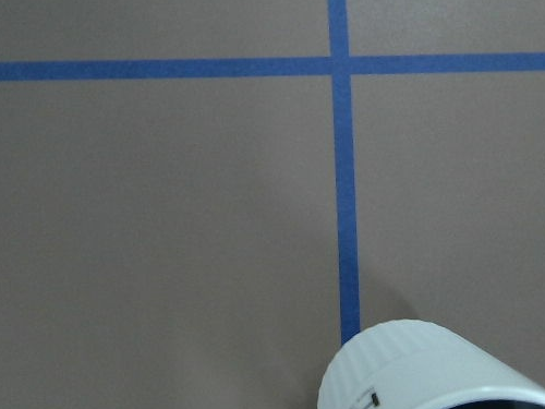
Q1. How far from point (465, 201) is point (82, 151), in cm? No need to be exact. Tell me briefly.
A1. Estimated: 20 cm.

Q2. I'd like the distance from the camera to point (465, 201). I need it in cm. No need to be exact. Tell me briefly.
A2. Roughly 25 cm.

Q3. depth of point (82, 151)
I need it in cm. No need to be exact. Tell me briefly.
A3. 26 cm, roughly.

